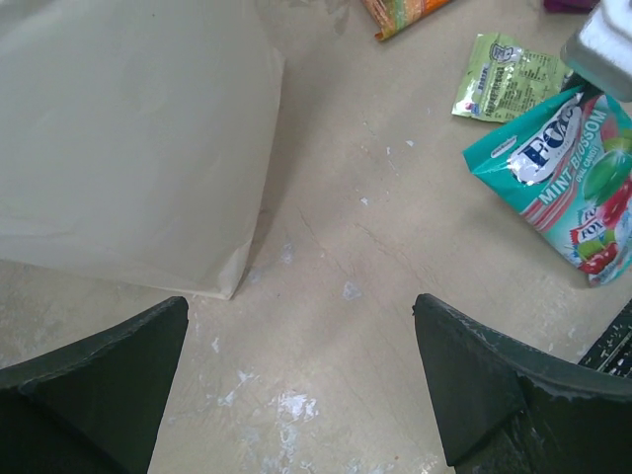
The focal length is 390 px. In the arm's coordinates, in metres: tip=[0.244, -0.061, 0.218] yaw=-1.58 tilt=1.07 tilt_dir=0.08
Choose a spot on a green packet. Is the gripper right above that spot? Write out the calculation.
Green packet: pixel (510, 78)
Where the gripper would land: (345, 319)
Error right in the picture ≈ 0.161 m
Error up in the picture ≈ 0.219 m
Picture right, in the arm's axes = (cos(yaw), sin(yaw)) = (cos(-1.58), sin(-1.58)) = (-0.009, -1.000)
Picture up, in the arm's axes = (-sin(yaw), cos(yaw)) = (1.000, -0.009)
Move = error right × picture right + error up × picture up = 0.161 × (-0.009, -1.000) + 0.219 × (1.000, -0.009) = (0.218, -0.163) m
Target = tip + move = (0.244, -0.061) + (0.218, -0.163) = (0.462, -0.224) m
Length of the move = √(0.218² + (-0.163)²) = 0.272 m
Lined up (within 0.02 m)? 0.272 ≥ 0.02, so no
